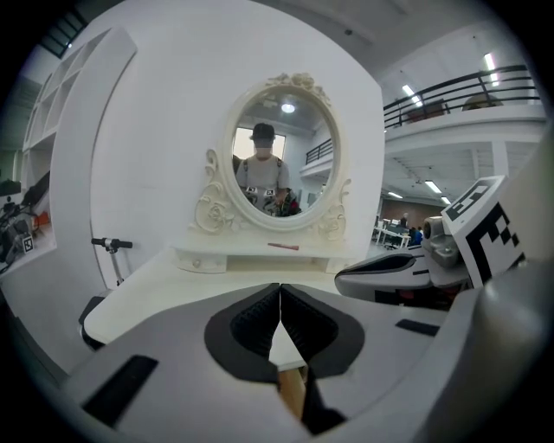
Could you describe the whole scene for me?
A gripper with dark jaws reaches toward a pale vanity table standing against a white wall, with a slim reddish stick-like item lying below its mirror. White shelving stands on the left, and another gripper-like device with a black-and-white patterned marker is on the right. Behind that is a large indoor space with ceiling lights, desks and an upper level with a dark railing.
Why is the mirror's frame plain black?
The mirror's frame is actually cream-coloured and decorated with carved ornament.
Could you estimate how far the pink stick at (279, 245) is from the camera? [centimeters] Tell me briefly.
Approximately 48.2 centimeters.
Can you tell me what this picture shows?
It is a wide-angle view past gripper jaws toward a cream dressing table with an ornate oval mirror, in which a person in a dark hat is reflected.
